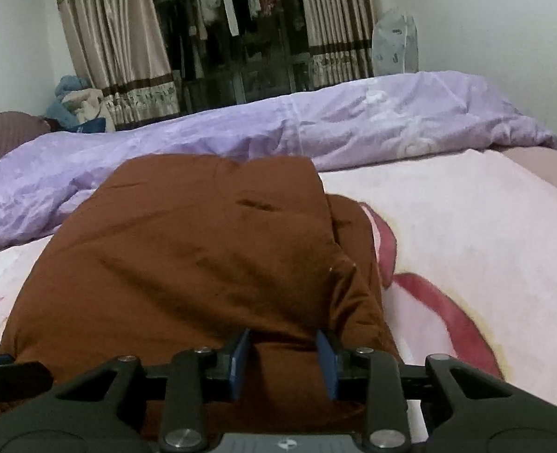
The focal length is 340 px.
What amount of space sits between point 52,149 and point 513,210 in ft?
6.181

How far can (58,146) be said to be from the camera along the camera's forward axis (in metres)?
1.532

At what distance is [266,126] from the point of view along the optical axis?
59.8 cm

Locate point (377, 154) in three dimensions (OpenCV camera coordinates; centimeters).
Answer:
(15.9, -11.7, 53.6)

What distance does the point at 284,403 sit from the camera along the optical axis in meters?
0.110

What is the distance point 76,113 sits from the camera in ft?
7.629

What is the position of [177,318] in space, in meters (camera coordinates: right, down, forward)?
(-0.043, 0.038, 0.138)

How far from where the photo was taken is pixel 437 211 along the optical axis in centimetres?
35.5

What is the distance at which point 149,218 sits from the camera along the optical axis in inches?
7.15

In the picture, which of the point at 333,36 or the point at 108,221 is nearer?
the point at 108,221

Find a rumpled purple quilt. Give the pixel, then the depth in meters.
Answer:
(331,125), 0.589 meters

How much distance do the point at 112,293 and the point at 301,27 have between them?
3.623 metres

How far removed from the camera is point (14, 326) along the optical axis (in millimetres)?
140

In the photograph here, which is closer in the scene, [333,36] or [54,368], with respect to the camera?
[54,368]

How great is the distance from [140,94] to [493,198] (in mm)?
2562

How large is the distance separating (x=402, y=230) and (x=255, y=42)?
3.419m

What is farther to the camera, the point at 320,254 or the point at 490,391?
the point at 320,254

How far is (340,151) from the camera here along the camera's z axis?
55.2 cm
